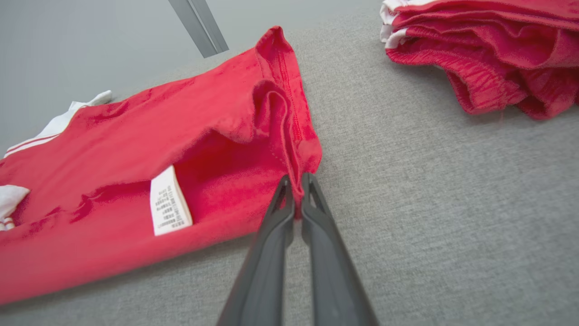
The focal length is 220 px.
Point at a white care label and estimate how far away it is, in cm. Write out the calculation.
Position in the image: (169, 209)
Opposite edges: (150, 205), (182, 195)
Span in pixels = sqrt((182 - 150)^2 + (205 - 195)^2) = 34 px
Actual span ≈ 1.9 cm
Depth = focal length * actual span / span in pixels = 220 * 1.9 / 34 = 12.3 cm
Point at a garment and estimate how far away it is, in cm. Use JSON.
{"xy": [133, 139], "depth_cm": 21.3}
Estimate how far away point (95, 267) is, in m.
0.141
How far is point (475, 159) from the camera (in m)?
0.128
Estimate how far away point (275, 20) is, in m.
0.549
